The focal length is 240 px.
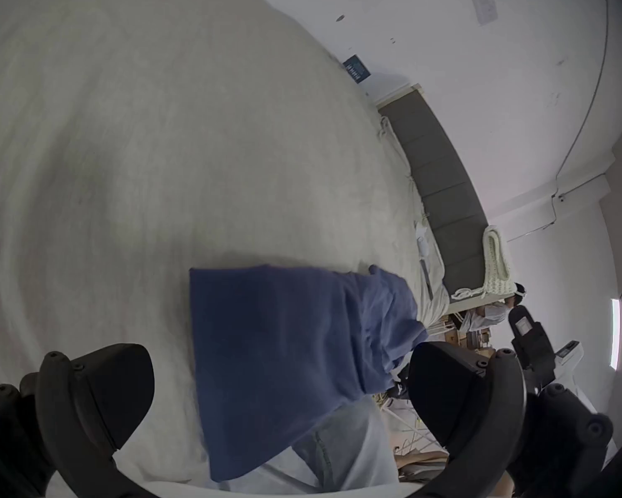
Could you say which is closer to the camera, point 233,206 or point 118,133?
point 118,133

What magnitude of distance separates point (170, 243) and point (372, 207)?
437 mm

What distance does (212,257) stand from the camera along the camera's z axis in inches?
6.30

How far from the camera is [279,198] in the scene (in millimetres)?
244

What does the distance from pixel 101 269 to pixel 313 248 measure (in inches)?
8.38

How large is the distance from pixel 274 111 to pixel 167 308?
0.282m

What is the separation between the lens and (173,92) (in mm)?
155

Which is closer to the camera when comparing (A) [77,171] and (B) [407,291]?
(A) [77,171]

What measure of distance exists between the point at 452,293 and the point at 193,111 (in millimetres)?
1028

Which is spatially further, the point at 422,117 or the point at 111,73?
the point at 422,117

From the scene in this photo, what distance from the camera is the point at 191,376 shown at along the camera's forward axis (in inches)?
4.83

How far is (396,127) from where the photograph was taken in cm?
111.4

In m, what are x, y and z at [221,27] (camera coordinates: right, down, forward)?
(-0.130, -0.347, 0.238)

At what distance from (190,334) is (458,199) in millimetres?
1096

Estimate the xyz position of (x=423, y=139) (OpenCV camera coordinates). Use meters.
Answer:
(0.579, -0.530, 1.026)

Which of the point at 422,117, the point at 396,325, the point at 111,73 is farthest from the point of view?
the point at 422,117

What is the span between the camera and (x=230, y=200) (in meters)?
0.186

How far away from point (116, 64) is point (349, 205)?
37.7cm

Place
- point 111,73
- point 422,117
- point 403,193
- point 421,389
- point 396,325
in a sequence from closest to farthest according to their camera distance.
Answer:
point 421,389 < point 111,73 < point 396,325 < point 403,193 < point 422,117

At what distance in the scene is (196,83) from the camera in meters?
0.178

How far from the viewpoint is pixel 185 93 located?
166 millimetres

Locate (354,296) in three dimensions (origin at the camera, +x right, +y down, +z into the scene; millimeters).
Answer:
(45, 49, 239)

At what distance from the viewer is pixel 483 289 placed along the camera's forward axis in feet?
2.557
